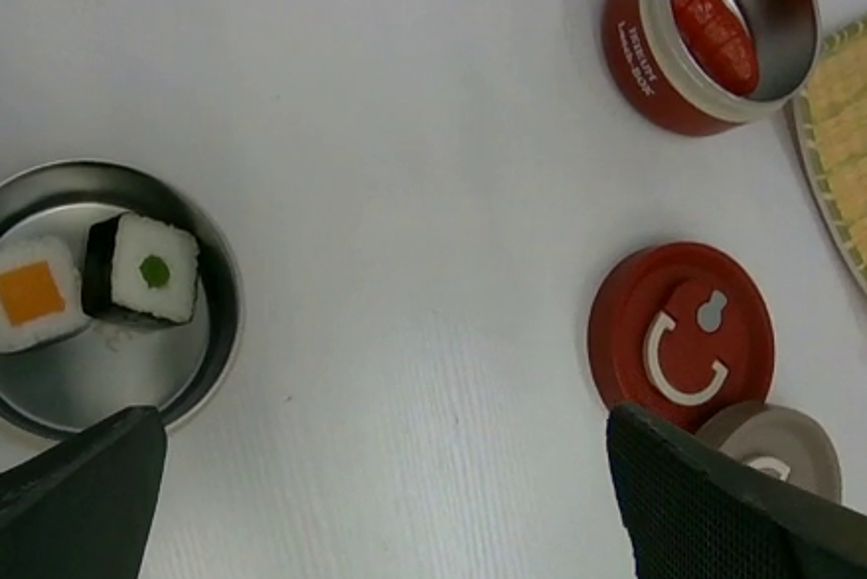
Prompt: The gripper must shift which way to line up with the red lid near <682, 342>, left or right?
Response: right

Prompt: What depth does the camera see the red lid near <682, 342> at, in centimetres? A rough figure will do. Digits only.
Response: 42

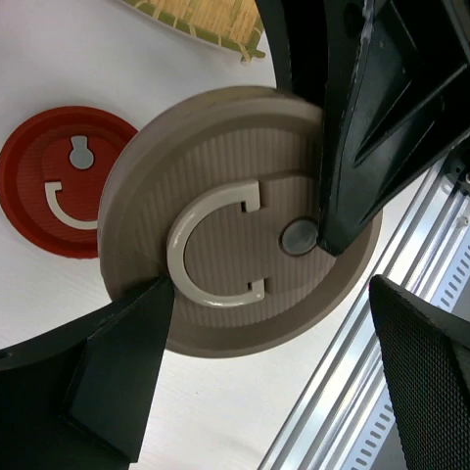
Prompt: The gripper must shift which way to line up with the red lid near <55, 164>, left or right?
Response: left

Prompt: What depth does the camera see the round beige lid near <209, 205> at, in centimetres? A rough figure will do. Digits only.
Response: 13

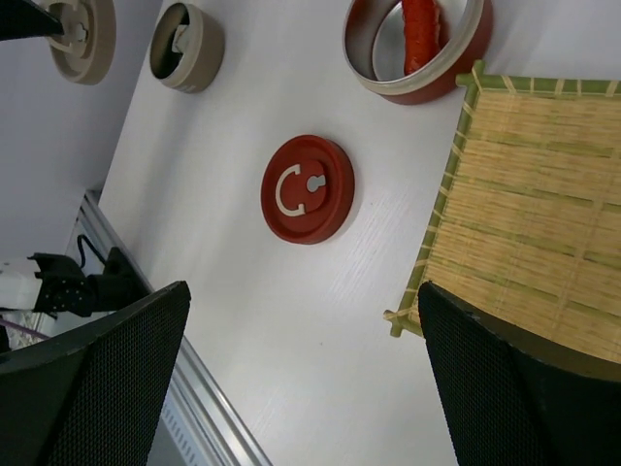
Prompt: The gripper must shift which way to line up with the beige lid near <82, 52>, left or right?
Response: left

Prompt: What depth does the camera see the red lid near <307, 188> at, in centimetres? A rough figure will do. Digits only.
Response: 40

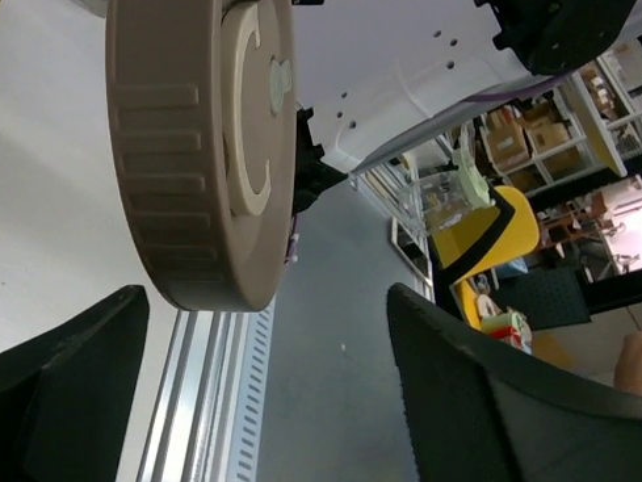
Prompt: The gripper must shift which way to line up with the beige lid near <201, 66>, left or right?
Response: left

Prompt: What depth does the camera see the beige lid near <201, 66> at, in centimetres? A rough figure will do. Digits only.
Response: 9

